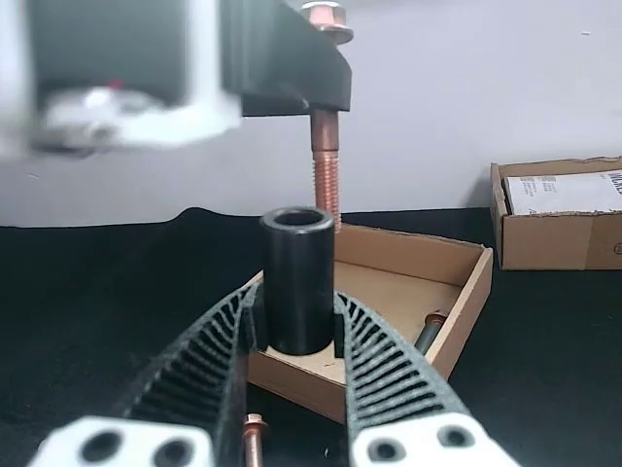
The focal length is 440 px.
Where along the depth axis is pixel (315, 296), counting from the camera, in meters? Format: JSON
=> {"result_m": 0.116}
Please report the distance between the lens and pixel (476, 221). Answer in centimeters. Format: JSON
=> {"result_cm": 44.8}
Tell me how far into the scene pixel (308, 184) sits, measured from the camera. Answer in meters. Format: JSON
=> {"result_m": 0.515}
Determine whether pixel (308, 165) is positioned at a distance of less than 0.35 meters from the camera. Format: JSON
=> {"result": false}
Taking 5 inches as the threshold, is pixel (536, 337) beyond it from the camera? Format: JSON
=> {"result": true}
